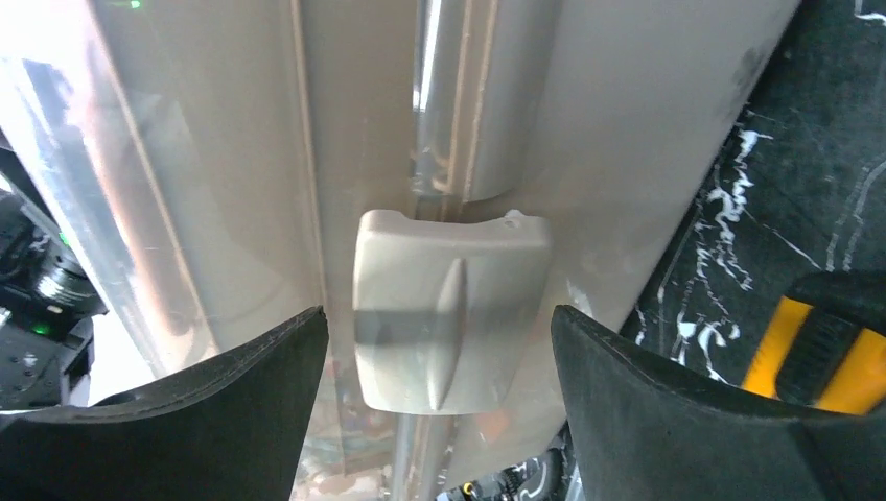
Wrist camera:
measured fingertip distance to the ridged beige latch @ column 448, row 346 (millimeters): 17
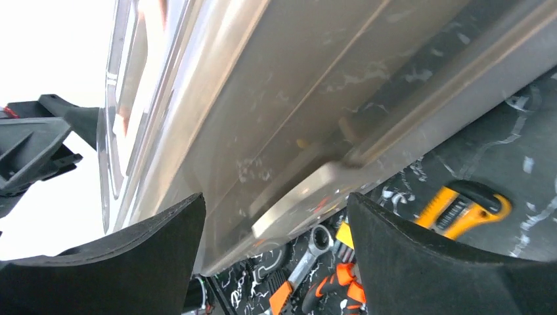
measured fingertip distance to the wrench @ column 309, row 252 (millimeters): 234
